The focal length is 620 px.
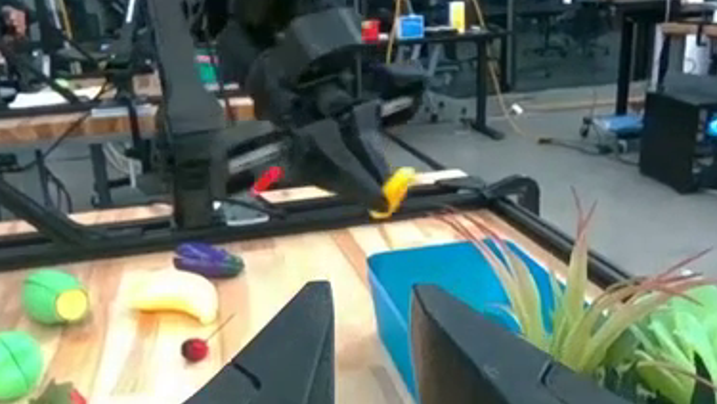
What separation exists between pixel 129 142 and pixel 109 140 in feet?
0.166

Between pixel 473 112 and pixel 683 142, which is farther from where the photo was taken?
pixel 473 112

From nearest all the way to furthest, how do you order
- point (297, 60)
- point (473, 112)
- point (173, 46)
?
point (297, 60) < point (173, 46) < point (473, 112)

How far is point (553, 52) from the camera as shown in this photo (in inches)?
200.73

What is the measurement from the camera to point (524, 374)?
7.3 cm

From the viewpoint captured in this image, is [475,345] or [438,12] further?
[438,12]

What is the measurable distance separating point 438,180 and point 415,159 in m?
3.011

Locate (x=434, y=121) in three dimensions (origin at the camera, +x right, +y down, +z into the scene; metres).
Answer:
(0.595, -0.632, 4.939)

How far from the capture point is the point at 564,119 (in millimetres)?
4733

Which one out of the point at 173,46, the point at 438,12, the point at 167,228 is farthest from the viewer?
the point at 438,12

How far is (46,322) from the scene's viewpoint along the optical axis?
0.555m

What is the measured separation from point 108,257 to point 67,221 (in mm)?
66

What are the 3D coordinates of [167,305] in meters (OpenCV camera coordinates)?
(-0.177, 0.095, 0.567)

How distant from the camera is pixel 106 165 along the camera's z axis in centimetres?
280.8

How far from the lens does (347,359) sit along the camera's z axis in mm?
493

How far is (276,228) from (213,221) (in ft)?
0.247

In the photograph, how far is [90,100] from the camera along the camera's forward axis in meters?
1.777

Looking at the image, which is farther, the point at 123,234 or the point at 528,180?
the point at 528,180

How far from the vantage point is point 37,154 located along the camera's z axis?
1.629 meters

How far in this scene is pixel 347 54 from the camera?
43.8 centimetres

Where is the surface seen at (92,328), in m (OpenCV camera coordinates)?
(-0.240, 0.114, 0.551)

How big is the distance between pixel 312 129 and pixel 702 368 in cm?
30.2

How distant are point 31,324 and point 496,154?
11.878 feet
